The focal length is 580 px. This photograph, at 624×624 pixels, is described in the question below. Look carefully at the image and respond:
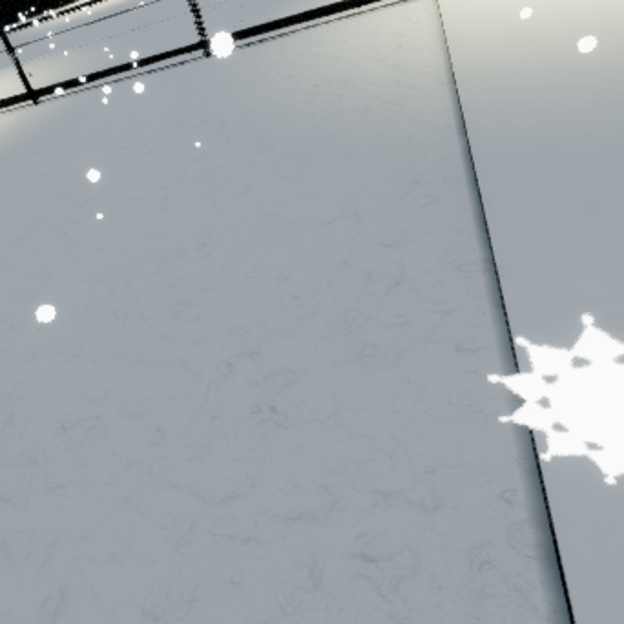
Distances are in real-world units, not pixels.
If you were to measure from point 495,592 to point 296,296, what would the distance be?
283cm

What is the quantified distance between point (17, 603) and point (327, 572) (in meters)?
1.86

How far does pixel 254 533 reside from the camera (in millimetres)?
3361

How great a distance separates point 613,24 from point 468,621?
25.9ft

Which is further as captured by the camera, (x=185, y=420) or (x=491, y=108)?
(x=491, y=108)

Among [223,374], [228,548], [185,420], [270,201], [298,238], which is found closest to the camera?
[228,548]

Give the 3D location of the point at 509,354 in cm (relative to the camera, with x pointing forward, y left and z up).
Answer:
(413, -126, -29)

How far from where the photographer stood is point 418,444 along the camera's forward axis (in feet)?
12.0

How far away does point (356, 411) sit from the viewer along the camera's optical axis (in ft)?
13.0

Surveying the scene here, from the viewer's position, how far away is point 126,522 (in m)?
3.56

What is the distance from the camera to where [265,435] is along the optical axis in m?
3.94

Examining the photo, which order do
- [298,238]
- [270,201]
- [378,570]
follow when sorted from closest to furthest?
[378,570] → [298,238] → [270,201]

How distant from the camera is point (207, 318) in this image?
17.0 feet

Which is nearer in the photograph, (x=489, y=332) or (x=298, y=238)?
(x=489, y=332)

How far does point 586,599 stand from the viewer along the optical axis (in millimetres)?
2699

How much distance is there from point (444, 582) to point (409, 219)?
11.7ft

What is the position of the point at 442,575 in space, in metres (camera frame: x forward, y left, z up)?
(3.02, -0.61, -1.30)

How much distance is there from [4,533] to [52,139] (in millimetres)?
9834

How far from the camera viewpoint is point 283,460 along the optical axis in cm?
375

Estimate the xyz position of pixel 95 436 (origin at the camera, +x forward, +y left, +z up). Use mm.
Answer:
(4221, 1654, -954)

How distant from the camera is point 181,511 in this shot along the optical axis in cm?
357

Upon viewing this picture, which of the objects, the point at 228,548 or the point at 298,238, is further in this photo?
the point at 298,238

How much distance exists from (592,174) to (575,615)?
3874 millimetres
